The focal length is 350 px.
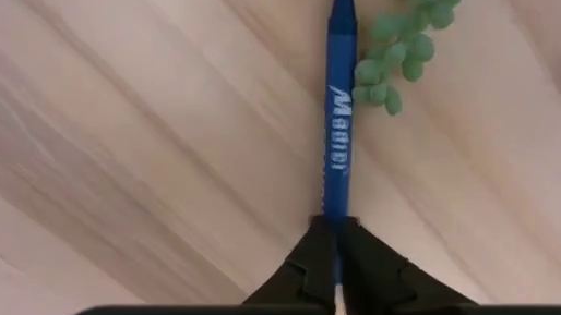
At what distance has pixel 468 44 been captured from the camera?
3.62 inches

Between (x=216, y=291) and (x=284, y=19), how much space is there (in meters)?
0.085

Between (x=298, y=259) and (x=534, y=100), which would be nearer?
(x=298, y=259)

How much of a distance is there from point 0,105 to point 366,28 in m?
0.098

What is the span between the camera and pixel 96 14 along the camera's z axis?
3.60 inches

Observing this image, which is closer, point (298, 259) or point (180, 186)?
point (298, 259)

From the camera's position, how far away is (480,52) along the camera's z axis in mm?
93

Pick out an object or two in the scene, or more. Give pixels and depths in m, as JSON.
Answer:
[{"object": "blue pen", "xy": [335, 125], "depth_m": 0.092}]

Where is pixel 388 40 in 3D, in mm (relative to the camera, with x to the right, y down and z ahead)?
(28, -30, 89)

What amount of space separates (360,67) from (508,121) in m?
0.048

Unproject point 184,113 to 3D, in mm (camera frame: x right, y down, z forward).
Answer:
(-26, -12, 98)

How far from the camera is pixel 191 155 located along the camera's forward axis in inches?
4.00

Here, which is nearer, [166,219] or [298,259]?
[298,259]

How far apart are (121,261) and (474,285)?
11.5 cm

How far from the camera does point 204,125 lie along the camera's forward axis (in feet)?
0.326

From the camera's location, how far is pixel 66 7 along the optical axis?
0.299 feet

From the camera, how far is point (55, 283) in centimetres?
11.4

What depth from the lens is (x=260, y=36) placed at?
0.303 feet
